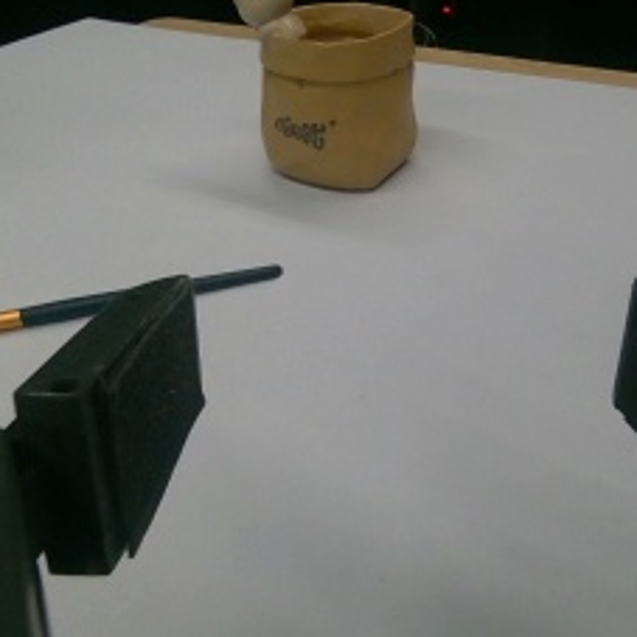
the pot grip opening: 7.6 centimeters.
viewer distance to the pot: 28.9 centimeters.
